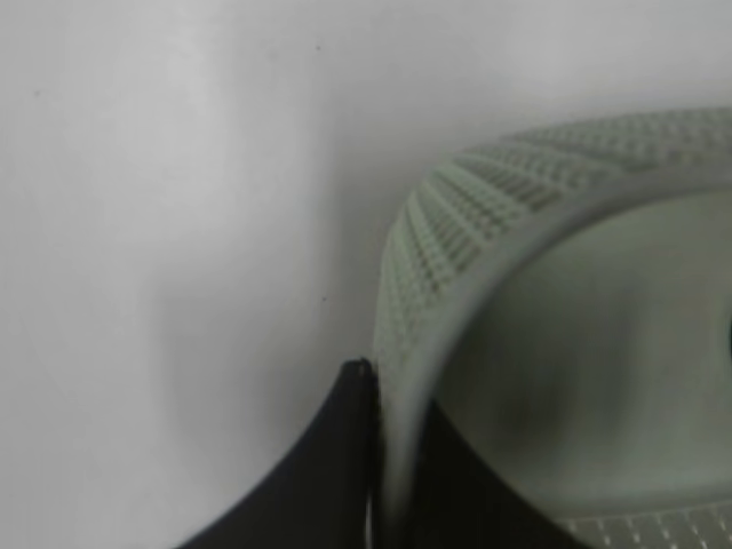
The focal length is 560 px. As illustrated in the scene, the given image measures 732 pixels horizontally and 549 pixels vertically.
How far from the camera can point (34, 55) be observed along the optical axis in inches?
5.91

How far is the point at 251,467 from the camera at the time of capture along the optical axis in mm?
190

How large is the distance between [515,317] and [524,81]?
0.225ft

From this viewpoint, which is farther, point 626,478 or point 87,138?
point 626,478

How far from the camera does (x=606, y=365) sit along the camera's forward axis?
17.2 centimetres

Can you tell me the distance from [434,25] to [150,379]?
5.36 inches

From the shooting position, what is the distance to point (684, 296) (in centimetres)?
16.8

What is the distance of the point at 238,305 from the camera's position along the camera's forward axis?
174 millimetres

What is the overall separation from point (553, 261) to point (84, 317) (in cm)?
14.0

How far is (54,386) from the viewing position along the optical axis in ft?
0.57

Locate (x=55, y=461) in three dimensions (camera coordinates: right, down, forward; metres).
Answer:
(-0.100, 0.066, 0.182)

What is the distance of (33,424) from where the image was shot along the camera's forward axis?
0.585ft

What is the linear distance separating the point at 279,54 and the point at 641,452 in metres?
0.16

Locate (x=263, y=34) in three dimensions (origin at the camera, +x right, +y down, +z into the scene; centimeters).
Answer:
(-2.8, -6.0, 15.4)

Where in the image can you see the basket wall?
[458, 217]

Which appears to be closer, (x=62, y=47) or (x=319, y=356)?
(x=62, y=47)

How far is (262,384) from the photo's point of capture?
182mm
